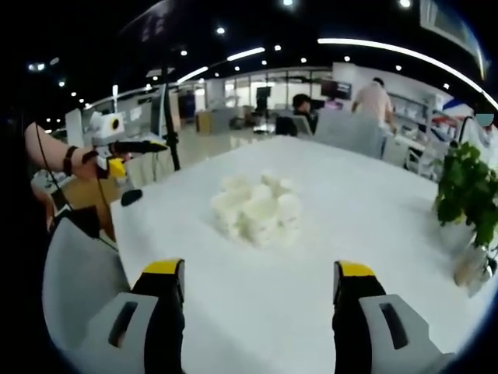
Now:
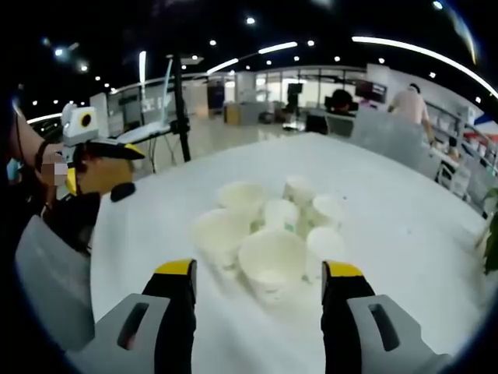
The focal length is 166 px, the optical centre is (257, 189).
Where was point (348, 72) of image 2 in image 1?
[314, 72]
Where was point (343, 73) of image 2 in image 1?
[310, 73]
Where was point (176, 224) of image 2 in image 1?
[188, 212]
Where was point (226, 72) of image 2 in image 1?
[195, 80]
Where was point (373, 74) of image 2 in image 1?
[340, 72]
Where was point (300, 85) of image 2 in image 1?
[269, 88]
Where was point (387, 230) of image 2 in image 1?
[340, 201]
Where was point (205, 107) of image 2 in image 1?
[176, 117]
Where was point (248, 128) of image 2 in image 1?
[220, 135]
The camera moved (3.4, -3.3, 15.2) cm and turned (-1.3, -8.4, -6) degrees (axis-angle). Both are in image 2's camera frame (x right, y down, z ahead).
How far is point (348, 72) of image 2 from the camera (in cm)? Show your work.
Same point in image 1: (314, 72)
Lens distortion: too large to triangulate
Depth by eye ≈ 355.4 cm
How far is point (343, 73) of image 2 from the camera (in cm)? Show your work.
Same point in image 1: (310, 73)
Lens distortion: too large to triangulate
Depth by eye ≈ 367.4 cm
